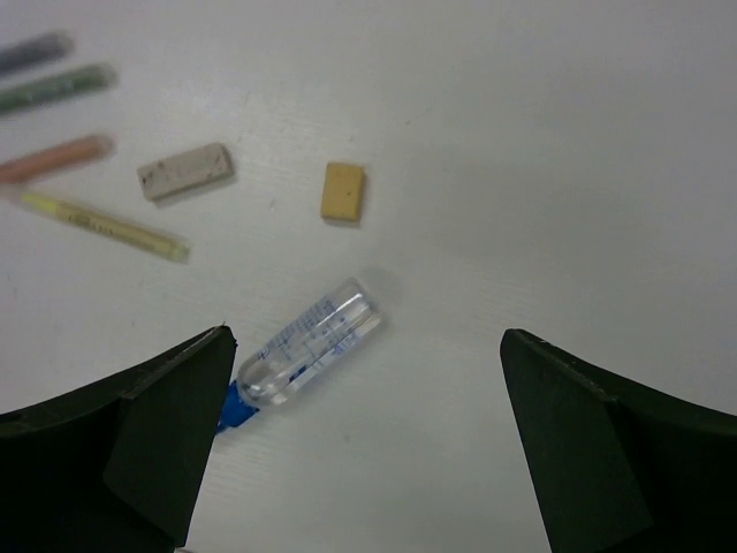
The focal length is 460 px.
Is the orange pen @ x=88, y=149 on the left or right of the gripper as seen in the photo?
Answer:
left
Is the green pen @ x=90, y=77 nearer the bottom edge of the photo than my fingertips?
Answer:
no
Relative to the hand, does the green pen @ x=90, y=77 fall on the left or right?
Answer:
left
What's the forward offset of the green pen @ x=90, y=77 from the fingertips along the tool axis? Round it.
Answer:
19 cm
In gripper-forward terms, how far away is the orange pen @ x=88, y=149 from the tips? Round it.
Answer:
16 cm
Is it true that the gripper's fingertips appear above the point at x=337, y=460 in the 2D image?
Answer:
yes
